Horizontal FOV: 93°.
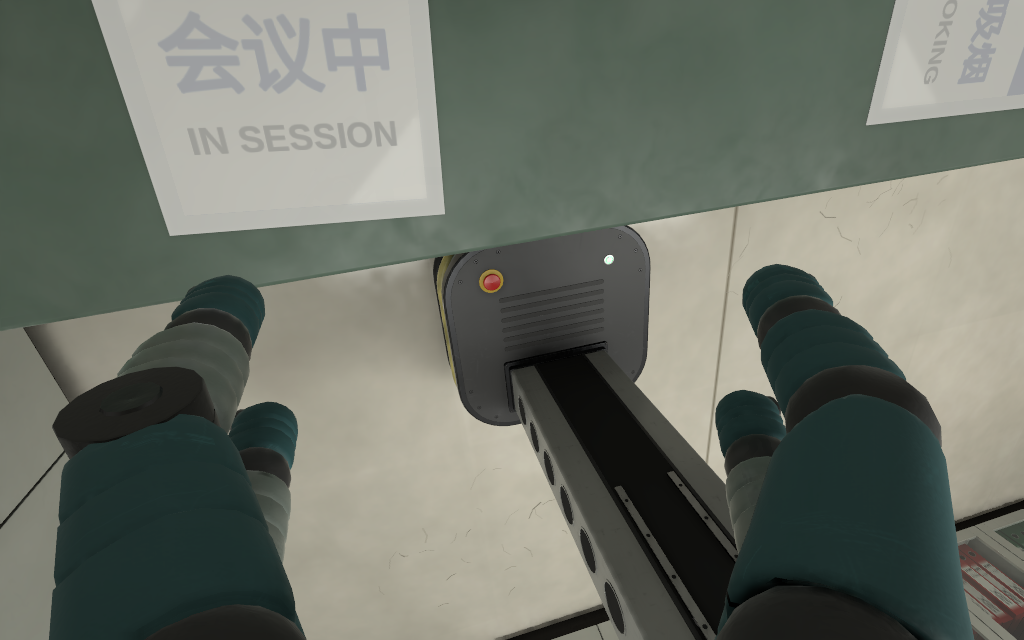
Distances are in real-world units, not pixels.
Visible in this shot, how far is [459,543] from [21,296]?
1.477 m

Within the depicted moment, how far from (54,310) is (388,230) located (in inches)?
7.26

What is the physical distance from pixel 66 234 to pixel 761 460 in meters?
0.330

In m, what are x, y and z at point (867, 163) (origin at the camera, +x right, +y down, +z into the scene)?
(0.265, -0.117, 0.361)

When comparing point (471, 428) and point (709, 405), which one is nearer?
point (471, 428)

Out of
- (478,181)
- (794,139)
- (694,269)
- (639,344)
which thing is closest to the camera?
(478,181)

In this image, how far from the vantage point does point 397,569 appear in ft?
4.989

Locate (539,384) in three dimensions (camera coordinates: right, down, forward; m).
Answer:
(0.054, 0.126, 0.946)

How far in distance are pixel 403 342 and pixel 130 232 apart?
3.123 ft

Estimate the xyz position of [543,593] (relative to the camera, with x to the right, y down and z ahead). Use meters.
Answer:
(0.114, 0.991, 1.756)

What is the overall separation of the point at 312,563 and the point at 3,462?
82.2 cm

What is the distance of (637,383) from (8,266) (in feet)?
4.520

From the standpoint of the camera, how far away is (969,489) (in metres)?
2.232

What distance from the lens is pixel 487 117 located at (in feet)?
0.920

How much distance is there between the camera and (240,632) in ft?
0.134

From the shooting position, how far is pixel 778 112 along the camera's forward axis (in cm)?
32.6

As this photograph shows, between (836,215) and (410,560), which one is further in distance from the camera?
(410,560)

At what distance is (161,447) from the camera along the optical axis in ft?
0.194

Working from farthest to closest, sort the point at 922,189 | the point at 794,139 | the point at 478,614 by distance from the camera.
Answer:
1. the point at 478,614
2. the point at 922,189
3. the point at 794,139

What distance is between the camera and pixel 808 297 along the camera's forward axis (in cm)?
9.8

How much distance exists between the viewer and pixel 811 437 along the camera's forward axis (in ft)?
0.203

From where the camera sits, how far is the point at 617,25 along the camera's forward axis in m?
0.278

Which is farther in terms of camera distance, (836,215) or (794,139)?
(836,215)
